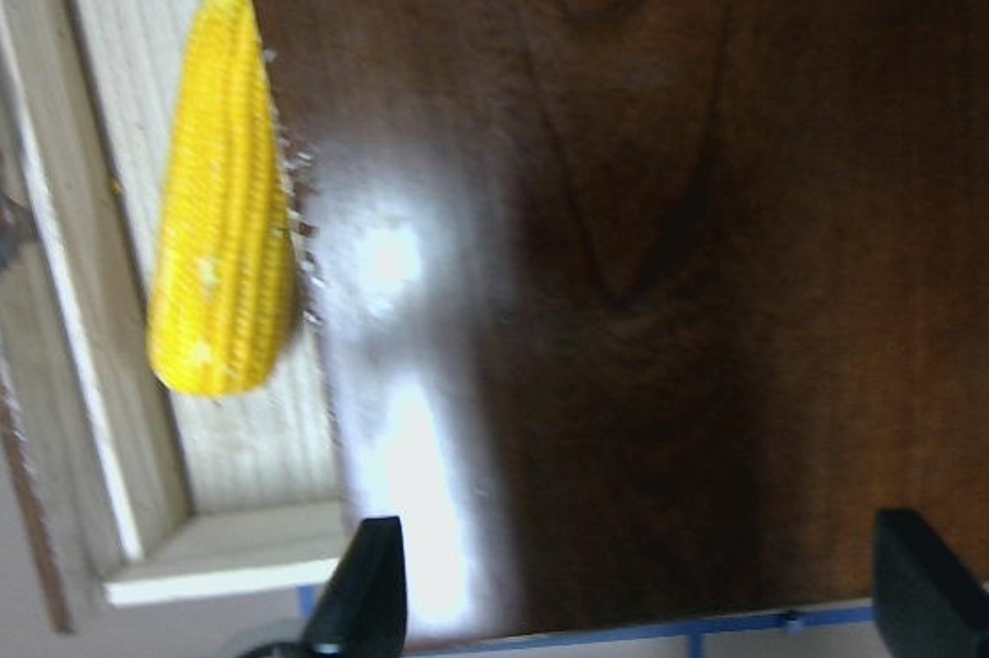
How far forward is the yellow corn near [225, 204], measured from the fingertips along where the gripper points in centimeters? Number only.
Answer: 15.2
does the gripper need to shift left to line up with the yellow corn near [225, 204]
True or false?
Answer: true
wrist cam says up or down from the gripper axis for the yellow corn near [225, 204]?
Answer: up
